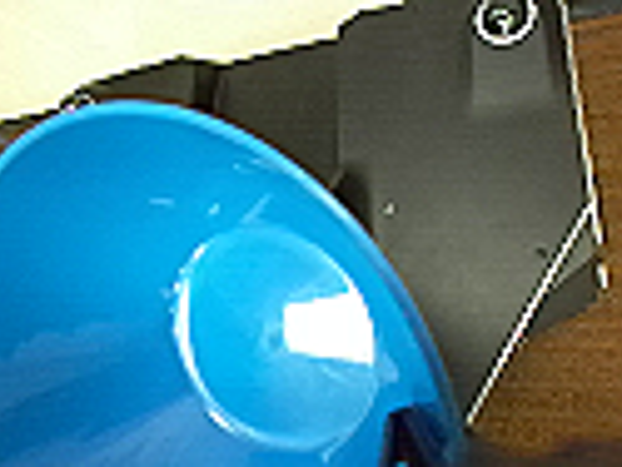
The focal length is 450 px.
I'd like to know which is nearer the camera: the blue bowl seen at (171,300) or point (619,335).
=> the blue bowl seen at (171,300)
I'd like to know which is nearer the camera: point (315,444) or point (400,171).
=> point (315,444)
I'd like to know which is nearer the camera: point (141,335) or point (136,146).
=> point (136,146)
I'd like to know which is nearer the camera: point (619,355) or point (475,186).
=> point (475,186)
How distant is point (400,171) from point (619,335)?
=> ~15.7 inches
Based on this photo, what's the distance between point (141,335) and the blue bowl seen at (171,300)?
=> ~0.7 inches
